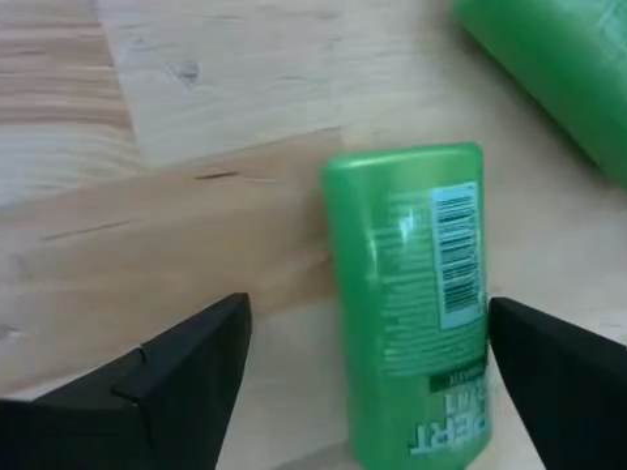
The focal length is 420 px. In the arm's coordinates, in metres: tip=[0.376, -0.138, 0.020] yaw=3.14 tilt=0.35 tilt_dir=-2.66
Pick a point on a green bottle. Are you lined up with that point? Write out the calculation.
Green bottle: pixel (401, 193)
Spot straight below the gripper: (370, 312)
Offset right in the image ≈ 0.000 m
Offset up in the image ≈ 0.032 m
Image right, in the arm's axes = (cos(yaw), sin(yaw)) = (cos(3.14), sin(3.14)) = (-1.000, 0.002)
Image up, in the arm's axes = (-sin(yaw), cos(yaw)) = (-0.002, -1.000)
Move = offset right * image right + offset up * image up = 0.000 * (-1.000, 0.002) + 0.032 * (-0.002, -1.000) = (0.000, -0.032) m
Goal = tip + move = (0.376, -0.138) + (0.000, -0.032) = (0.376, -0.170) m
Distance to move = sqrt(0.000^2 + (-0.032)^2) = 0.032 m
Lined up (within 0.02 m)? 0.032 >= 0.02, so no
